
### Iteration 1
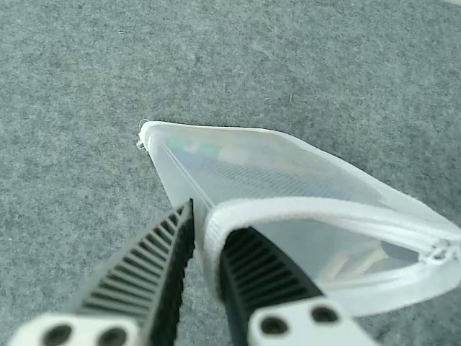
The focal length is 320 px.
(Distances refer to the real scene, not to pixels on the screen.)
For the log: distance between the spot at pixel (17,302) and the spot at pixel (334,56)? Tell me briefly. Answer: Roughly 40.6 cm in a straight line.

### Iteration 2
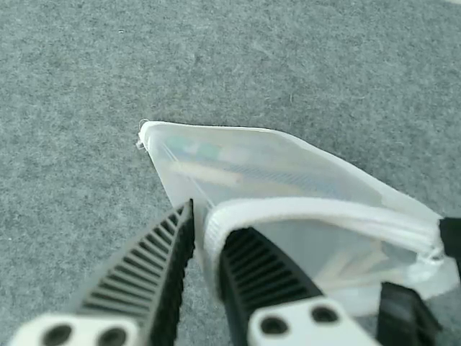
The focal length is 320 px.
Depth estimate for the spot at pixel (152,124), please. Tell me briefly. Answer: Maybe 32.4 cm.
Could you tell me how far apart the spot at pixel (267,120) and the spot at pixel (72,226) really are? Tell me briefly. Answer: About 21.6 cm apart.
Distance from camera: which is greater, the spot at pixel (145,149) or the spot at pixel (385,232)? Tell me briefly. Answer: My answer is the spot at pixel (145,149).
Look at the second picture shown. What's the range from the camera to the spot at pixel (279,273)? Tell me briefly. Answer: I'd say 9.3 cm.
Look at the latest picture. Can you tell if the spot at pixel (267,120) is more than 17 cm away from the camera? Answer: Yes.
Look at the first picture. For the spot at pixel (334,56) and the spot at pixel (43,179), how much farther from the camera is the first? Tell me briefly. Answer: It's 8.5 cm farther away.
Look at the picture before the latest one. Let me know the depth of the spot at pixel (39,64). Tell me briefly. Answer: That's 33.5 cm.
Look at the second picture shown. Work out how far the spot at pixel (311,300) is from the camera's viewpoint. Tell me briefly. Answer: Close to 8.0 cm.
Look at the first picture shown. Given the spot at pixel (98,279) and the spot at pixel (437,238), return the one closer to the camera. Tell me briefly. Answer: The spot at pixel (98,279), by the look of it.
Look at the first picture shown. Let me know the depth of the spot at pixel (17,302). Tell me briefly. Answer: About 27.0 cm.
